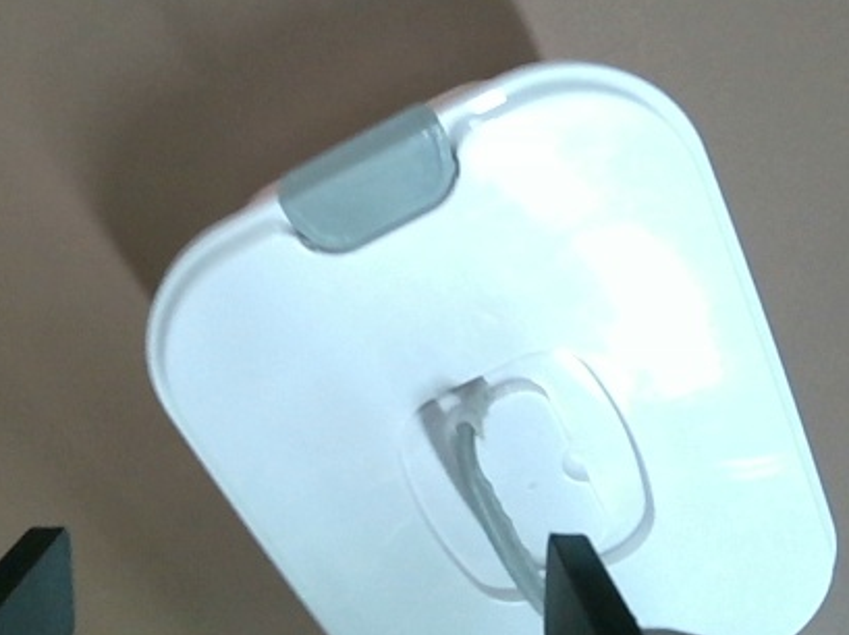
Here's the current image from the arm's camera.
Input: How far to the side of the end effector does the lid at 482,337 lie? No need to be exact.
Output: right by 0.06 m
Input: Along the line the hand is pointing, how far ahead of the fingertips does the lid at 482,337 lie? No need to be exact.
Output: 0.16 m
